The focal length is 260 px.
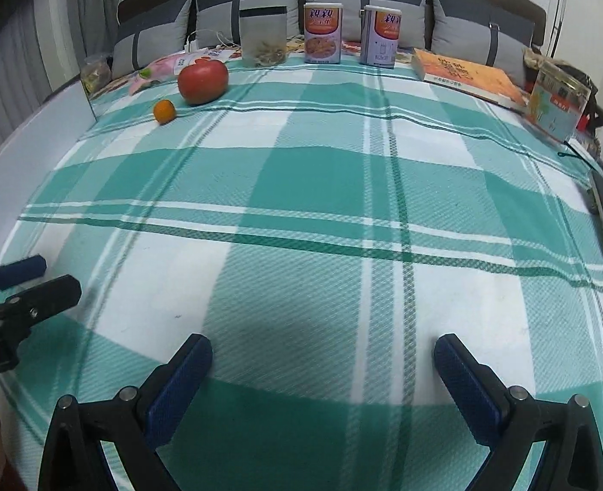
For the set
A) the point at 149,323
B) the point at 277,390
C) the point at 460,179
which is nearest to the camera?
the point at 277,390

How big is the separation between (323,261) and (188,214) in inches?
3.86

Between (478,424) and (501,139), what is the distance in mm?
310

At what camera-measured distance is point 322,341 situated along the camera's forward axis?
0.114m

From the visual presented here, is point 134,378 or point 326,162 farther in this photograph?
point 326,162

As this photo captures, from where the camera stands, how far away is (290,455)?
8.3 cm

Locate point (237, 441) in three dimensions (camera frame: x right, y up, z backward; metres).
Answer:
(-0.029, -0.082, -0.087)

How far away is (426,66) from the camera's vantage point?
331mm

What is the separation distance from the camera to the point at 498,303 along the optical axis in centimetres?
11.6

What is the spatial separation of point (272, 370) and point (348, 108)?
0.843ft

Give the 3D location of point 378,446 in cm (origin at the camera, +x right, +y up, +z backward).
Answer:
(3.0, -8.3, -8.2)

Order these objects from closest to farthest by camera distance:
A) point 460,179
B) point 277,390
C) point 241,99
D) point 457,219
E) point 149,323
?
point 277,390, point 149,323, point 457,219, point 460,179, point 241,99

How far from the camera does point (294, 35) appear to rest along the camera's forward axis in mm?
941

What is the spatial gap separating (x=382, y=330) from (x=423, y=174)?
12.9cm

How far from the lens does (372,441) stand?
3.31 inches

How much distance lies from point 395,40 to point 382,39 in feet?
0.079

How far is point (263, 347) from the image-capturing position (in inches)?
4.48

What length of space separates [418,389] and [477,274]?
76mm

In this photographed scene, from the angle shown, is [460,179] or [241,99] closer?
[460,179]

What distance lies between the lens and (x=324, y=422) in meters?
0.092

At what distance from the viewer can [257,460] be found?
0.268ft

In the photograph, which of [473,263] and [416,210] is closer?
[473,263]

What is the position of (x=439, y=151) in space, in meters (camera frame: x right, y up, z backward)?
(0.122, 0.086, -0.203)
